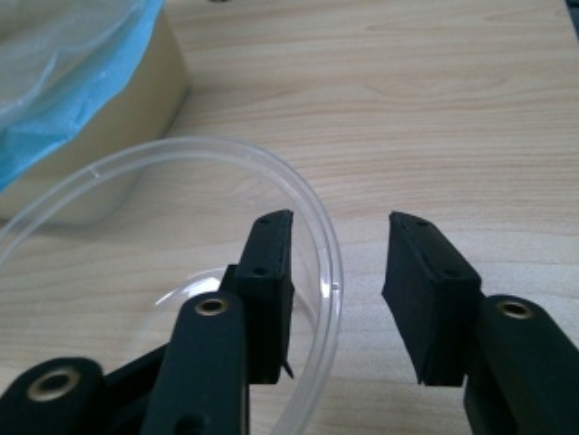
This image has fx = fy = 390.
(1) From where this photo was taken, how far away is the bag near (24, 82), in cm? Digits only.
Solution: 15.0
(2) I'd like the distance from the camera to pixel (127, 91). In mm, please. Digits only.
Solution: 212
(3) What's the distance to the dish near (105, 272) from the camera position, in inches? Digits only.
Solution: 7.9
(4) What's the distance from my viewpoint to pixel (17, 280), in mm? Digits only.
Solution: 211
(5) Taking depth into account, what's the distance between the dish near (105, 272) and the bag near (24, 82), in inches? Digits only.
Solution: 3.7
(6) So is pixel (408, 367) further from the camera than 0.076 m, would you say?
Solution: yes
